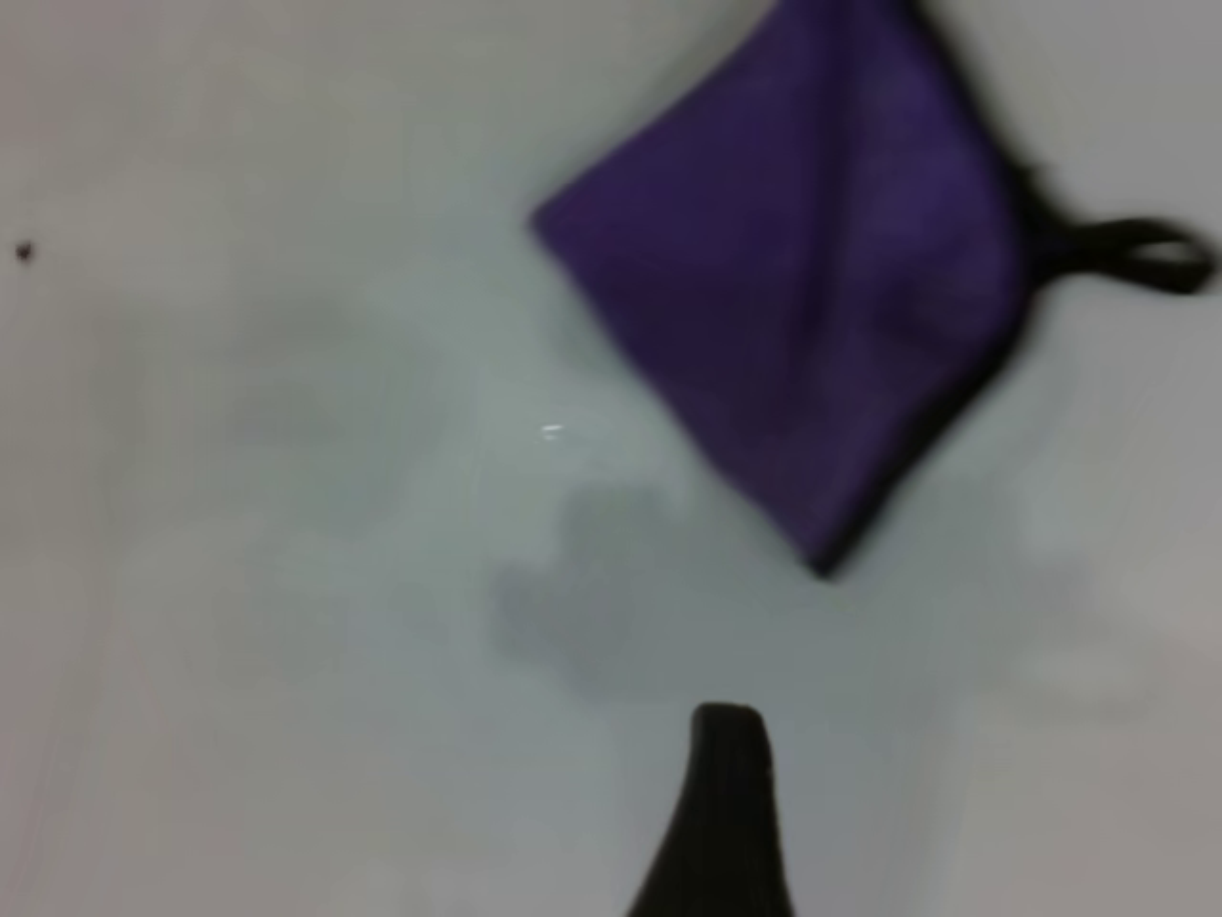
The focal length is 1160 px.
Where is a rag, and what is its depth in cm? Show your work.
Location: (821, 268)
Opposite edges: (670, 405), (995, 139)
Apparent size = √((995 - 670)² + (405 - 139)²) = 420 px
True size ≈ 11.2 cm
Distance from the camera = focal length · true size / apparent size = 1160 · 11.2 / 420 = 30.9 cm
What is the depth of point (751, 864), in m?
0.09
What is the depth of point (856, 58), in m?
0.30
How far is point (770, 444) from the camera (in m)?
0.31
